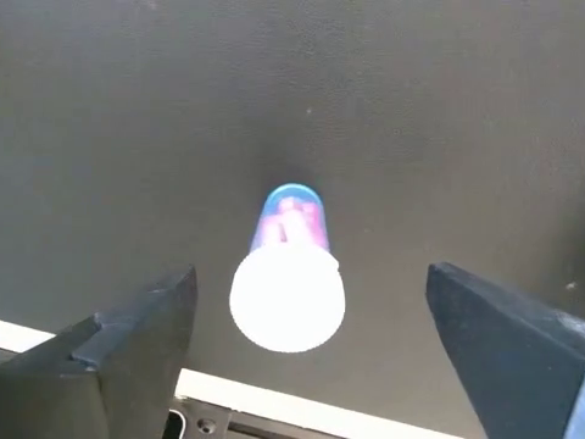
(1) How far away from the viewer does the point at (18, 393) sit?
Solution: about 0.044 m
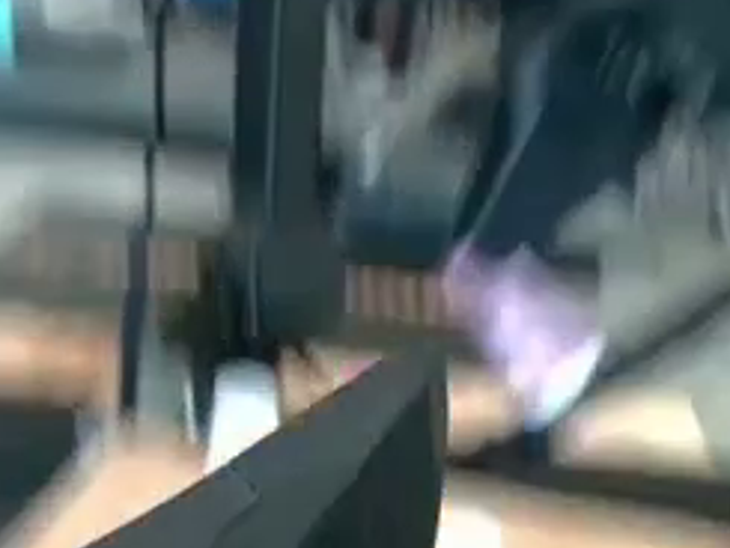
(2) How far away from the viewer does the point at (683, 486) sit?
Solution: about 0.641 m
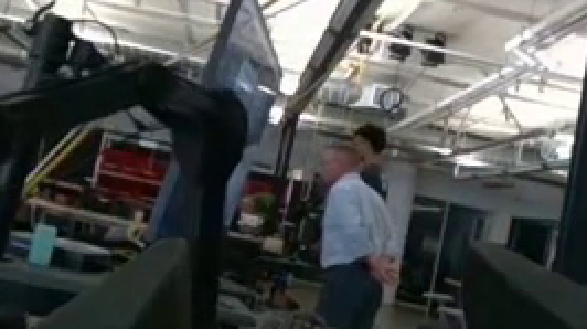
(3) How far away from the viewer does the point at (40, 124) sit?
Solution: about 0.601 m
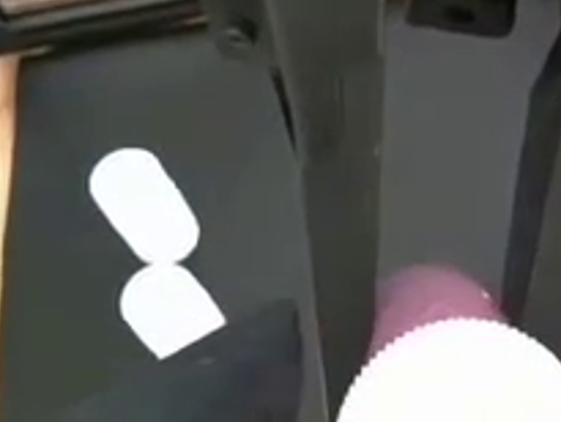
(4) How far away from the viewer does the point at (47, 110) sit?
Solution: about 0.566 m
